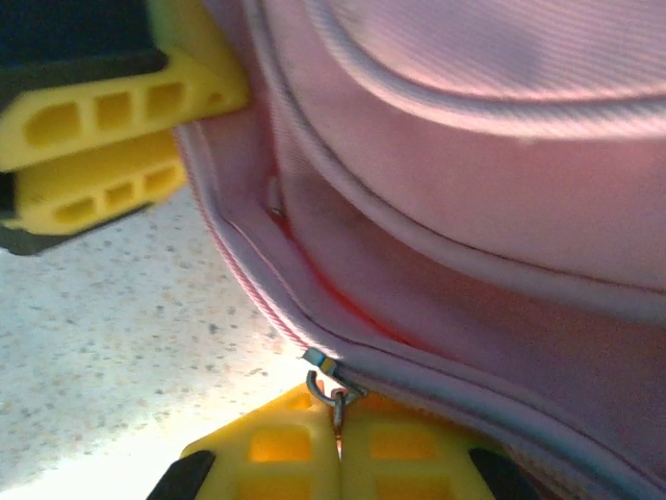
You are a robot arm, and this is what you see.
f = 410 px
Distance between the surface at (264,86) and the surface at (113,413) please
Taking depth into account, the surface at (264,86) and the surface at (113,413) are 0.158 m apart.
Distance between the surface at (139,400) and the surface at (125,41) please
Taking depth into account, the surface at (139,400) and the surface at (125,41) are 0.153 m apart.
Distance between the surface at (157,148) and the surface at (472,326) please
Taking depth into account, the surface at (157,148) and the surface at (472,326) are 0.096 m apart.
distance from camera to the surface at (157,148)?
From the lens, the surface at (157,148) is about 0.109 m away.
